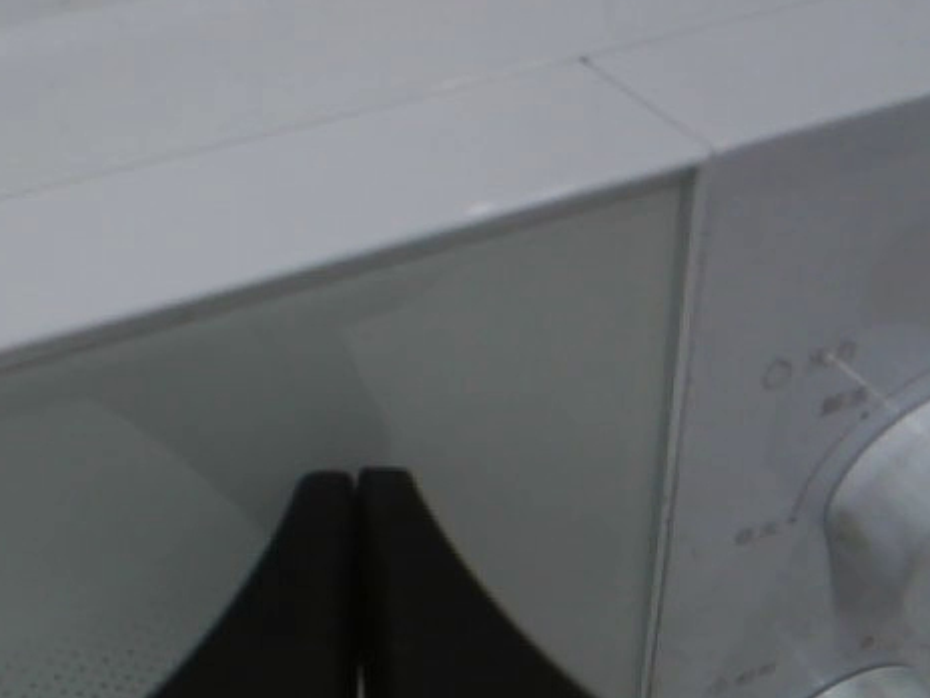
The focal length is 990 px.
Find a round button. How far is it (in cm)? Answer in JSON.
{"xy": [912, 516], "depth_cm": 14.0}
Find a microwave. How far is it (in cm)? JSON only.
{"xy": [574, 201], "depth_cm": 10.8}
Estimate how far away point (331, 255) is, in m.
0.103
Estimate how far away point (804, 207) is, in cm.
11.6
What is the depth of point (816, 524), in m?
0.155
